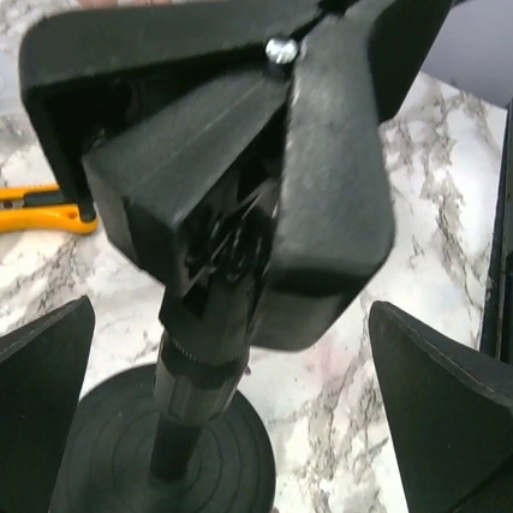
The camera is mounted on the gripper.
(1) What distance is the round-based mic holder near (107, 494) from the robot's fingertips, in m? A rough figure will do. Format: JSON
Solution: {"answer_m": 0.12}
